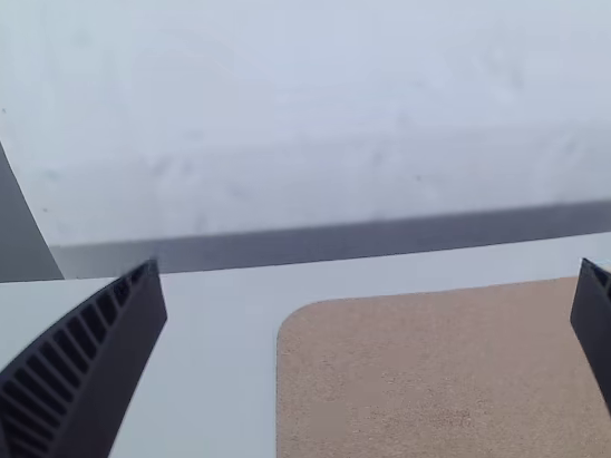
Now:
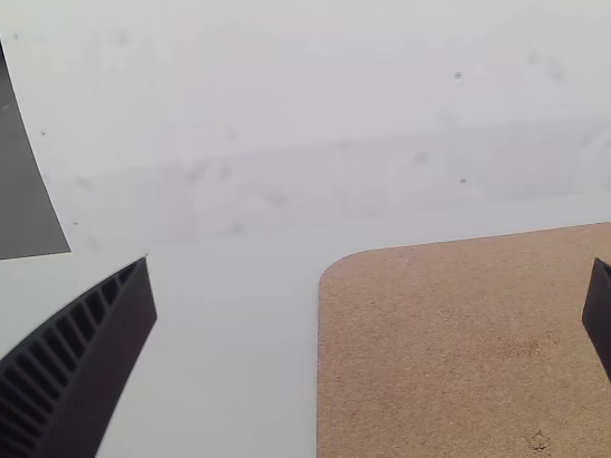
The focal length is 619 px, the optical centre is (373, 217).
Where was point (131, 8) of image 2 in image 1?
[95, 17]
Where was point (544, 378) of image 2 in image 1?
[472, 447]
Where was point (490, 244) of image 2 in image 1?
[435, 301]
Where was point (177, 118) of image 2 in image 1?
[143, 121]
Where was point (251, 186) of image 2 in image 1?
[215, 183]
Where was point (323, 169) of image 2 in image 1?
[285, 169]
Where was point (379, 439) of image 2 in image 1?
out of view
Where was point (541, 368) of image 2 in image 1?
[470, 437]
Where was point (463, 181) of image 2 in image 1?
[421, 181]
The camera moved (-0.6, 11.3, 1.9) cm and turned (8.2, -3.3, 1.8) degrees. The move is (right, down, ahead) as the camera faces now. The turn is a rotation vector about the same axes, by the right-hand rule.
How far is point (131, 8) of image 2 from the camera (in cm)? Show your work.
Same point in image 1: (95, 17)
Lens distortion: too large to triangulate
Depth ≈ 62.4 cm
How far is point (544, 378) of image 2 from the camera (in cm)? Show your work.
Same point in image 1: (472, 447)
Lens distortion: too large to triangulate
Depth ≈ 33.7 cm
